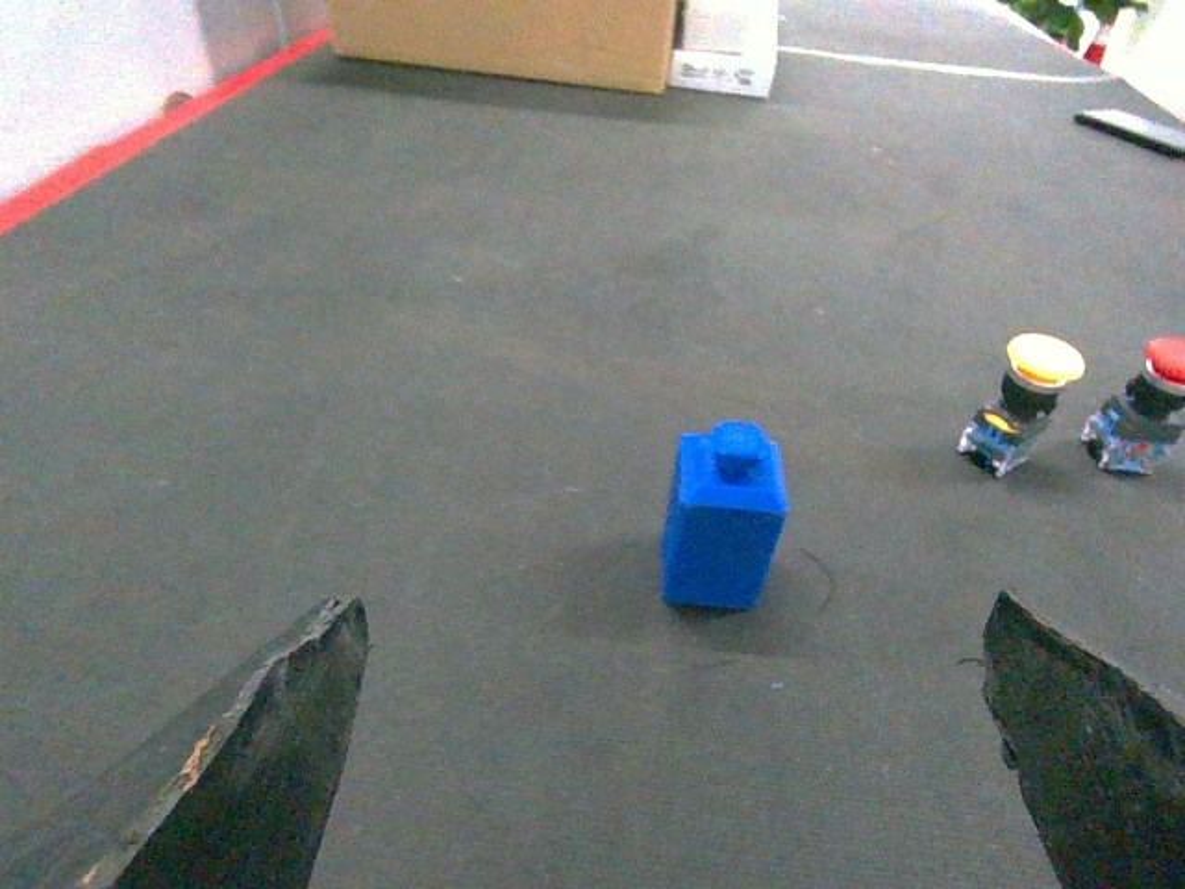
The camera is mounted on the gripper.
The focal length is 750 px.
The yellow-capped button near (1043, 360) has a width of 0.038 metres.
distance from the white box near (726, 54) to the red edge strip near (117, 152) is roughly 0.747 metres
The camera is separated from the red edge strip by 0.748 metres.
